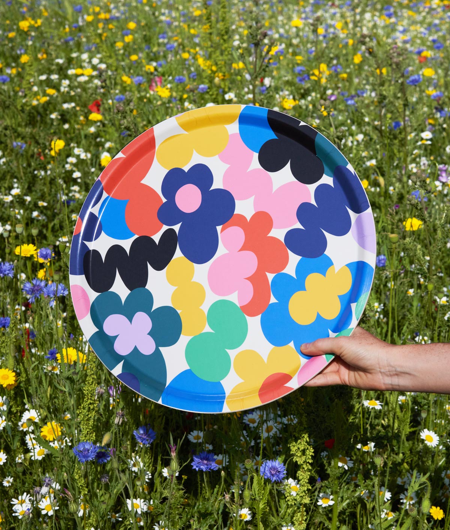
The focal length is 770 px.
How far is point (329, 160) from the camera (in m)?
0.927
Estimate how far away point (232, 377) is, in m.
0.918
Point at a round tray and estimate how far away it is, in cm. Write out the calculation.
Pixel: (220, 257)
Opposite edges: (114, 374), (329, 141)
Apparent size = √((329 - 114)² + (374 - 141)²) = 317 px
Actual size ≈ 39.0 cm
Depth = focal length · actual size / apparent size = 770 · 39.0 / 317 = 94.7 cm
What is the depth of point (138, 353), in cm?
92.9
